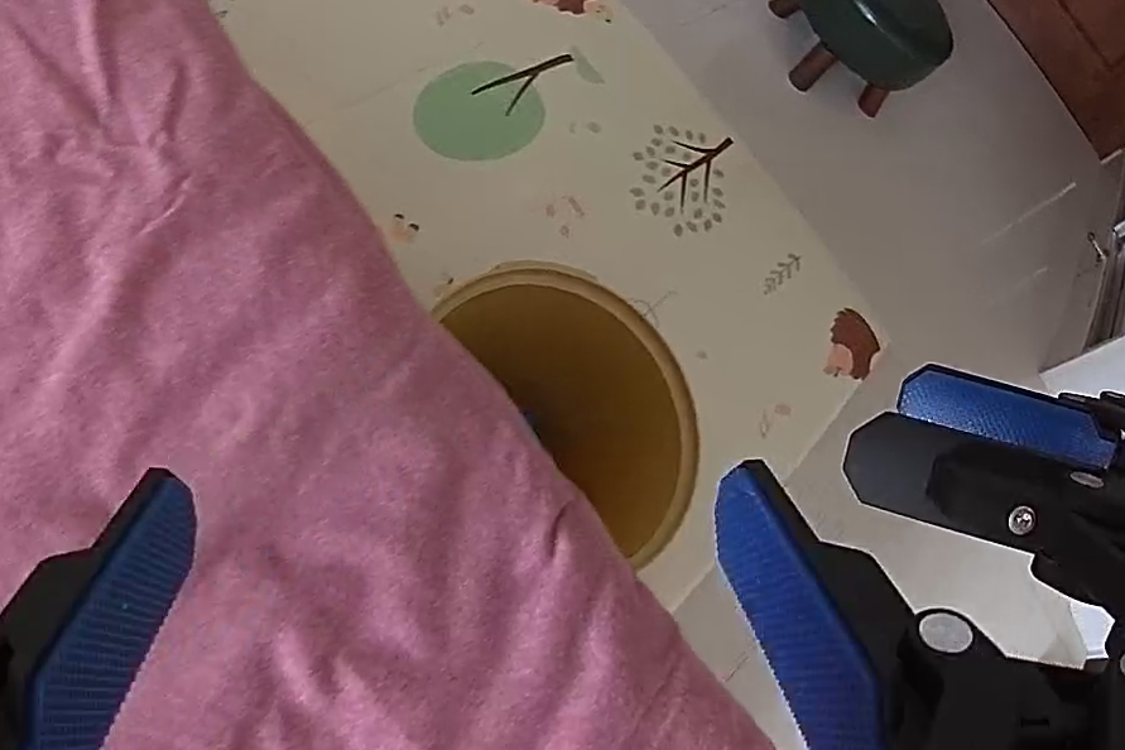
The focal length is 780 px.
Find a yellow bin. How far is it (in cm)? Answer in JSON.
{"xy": [602, 395], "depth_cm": 77.3}
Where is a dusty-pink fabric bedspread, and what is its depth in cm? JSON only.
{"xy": [421, 725], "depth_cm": 27.8}
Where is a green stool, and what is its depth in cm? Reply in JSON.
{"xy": [876, 19], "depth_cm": 118.3}
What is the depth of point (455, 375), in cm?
36.8
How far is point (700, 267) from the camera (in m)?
1.095
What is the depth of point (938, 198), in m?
1.411
